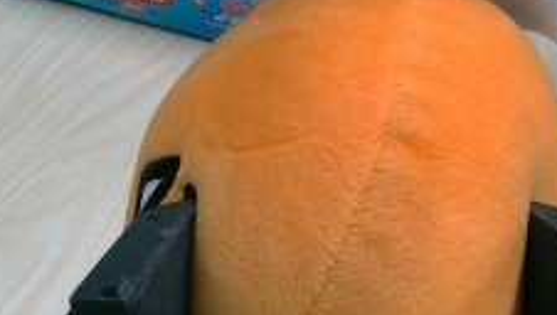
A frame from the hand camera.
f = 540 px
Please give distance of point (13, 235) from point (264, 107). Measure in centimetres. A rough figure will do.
My estimate is 16 cm.
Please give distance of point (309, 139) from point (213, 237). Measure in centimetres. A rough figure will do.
My estimate is 2 cm.
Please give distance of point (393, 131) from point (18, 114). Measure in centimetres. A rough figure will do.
My estimate is 22 cm.
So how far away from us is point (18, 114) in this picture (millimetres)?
Maybe 254 mm.
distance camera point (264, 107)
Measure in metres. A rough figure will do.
Around 0.09 m.
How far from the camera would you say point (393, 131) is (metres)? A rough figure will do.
Approximately 0.08 m.
